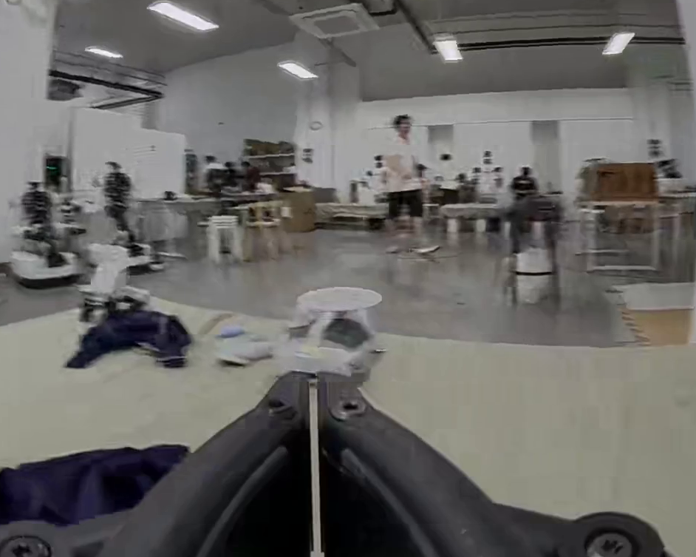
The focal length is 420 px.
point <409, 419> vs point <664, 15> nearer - point <409, 419>
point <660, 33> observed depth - 5.82 m
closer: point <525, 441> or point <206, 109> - point <525, 441>
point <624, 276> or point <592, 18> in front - point <624, 276>
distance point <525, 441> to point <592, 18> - 9.01 m
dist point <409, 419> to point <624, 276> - 3.71 m
